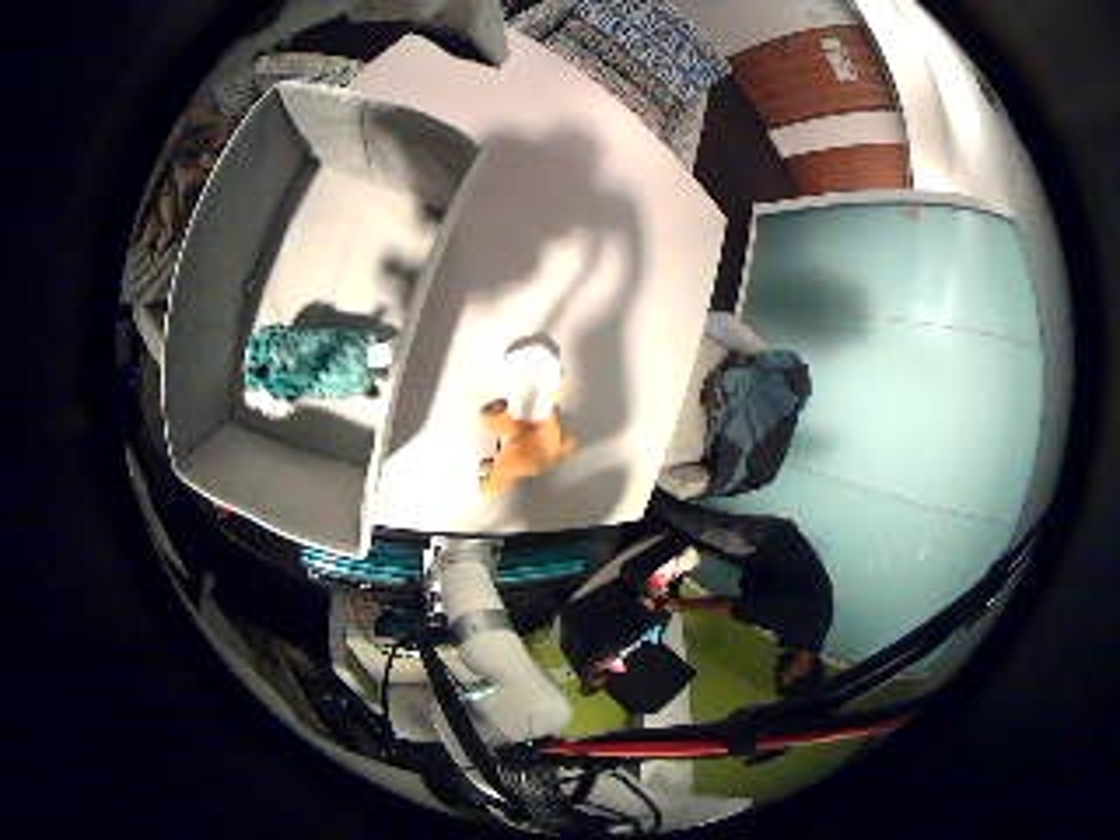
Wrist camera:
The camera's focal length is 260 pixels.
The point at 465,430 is zero centimetres above the table.
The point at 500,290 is zero centimetres above the table.
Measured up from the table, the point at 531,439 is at eight centimetres.
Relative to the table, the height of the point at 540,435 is eight centimetres.
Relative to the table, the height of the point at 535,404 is eight centimetres.
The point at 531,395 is seven centimetres above the table.
